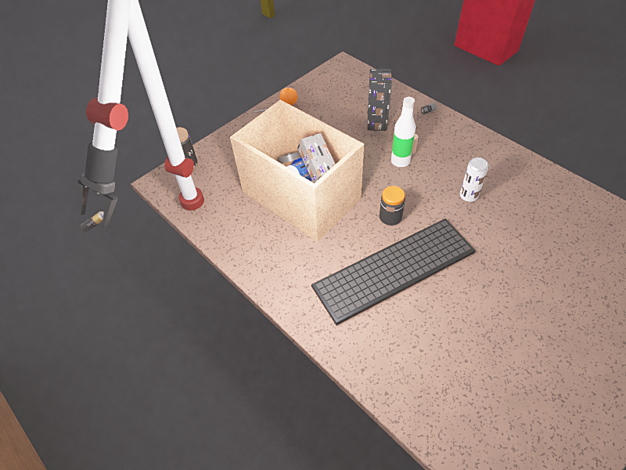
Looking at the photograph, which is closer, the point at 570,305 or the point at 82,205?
the point at 82,205

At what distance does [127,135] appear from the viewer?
274.2 cm

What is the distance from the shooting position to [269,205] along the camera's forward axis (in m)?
1.420

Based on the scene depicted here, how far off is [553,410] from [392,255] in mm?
512

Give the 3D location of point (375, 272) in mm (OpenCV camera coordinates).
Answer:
(165, 97, 1273)

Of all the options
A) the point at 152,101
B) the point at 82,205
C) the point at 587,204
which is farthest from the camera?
the point at 587,204

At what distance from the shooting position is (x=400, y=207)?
1.323 meters

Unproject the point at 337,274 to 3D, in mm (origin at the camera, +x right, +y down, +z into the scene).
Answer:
(65, 104, 1274)

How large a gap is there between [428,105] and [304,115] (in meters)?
0.526

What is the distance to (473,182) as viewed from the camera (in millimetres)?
1357

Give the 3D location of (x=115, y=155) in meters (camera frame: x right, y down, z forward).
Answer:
(-0.416, -0.167, 1.024)

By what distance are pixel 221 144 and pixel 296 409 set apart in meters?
0.988

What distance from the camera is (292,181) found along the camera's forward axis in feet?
4.056

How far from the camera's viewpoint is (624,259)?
4.211 ft

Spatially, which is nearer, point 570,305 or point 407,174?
point 570,305

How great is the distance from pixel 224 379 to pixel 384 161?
1.023 m

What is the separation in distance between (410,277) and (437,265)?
84 mm

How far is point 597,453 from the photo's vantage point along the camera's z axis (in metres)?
1.007

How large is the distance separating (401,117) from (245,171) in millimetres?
472

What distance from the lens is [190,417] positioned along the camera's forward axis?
1788 mm

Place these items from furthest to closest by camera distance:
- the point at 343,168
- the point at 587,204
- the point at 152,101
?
the point at 587,204, the point at 343,168, the point at 152,101

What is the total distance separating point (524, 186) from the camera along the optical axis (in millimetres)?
1452
